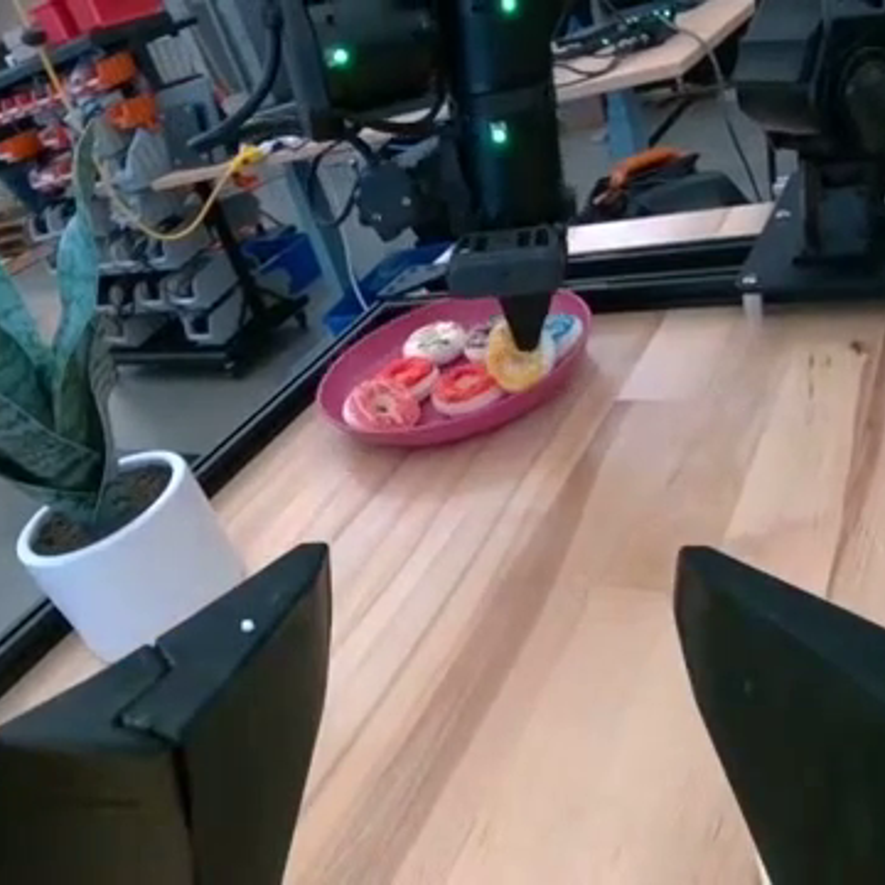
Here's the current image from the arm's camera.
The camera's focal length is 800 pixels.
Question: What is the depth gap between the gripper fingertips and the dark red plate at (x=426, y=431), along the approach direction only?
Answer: 36.9 centimeters.

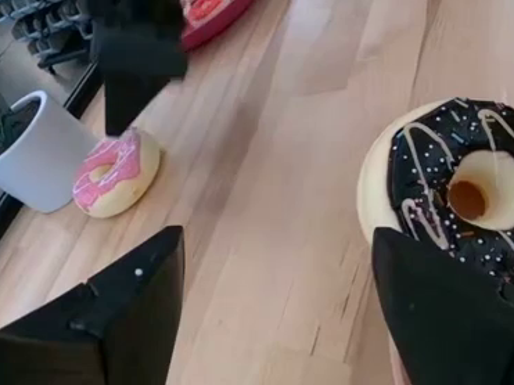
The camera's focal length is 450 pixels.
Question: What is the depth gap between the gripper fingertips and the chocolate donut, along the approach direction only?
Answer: 6.4 centimeters.

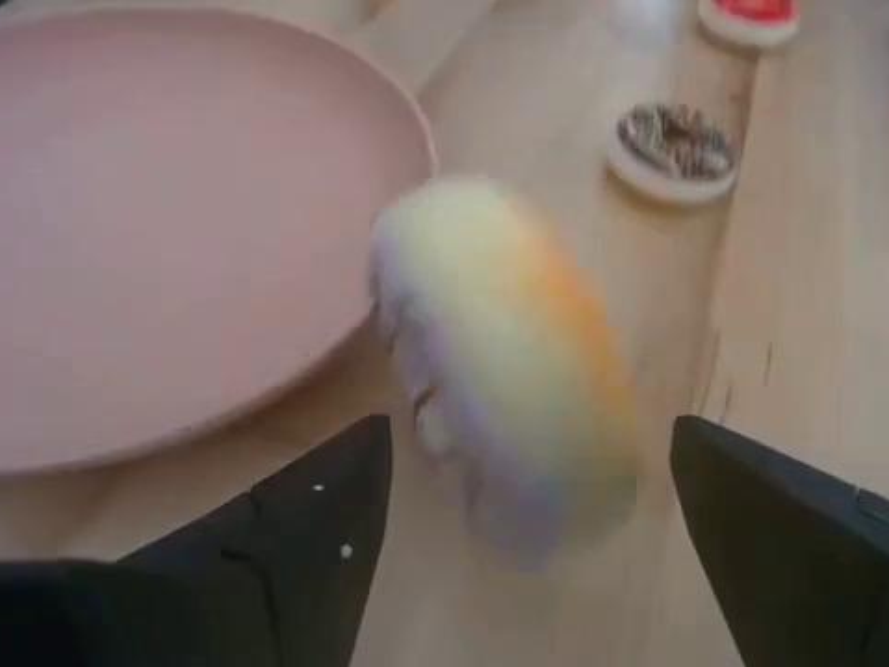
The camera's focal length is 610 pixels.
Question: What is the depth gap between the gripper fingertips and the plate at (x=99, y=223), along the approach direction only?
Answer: 10.1 centimeters.

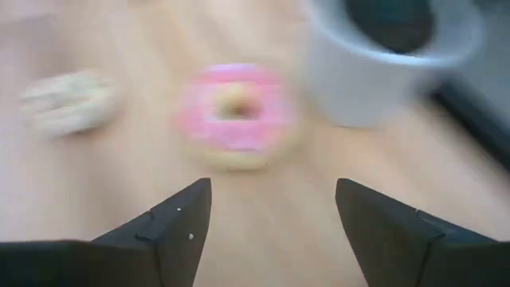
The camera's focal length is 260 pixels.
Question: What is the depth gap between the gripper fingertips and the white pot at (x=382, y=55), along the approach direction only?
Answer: 6.6 centimeters.

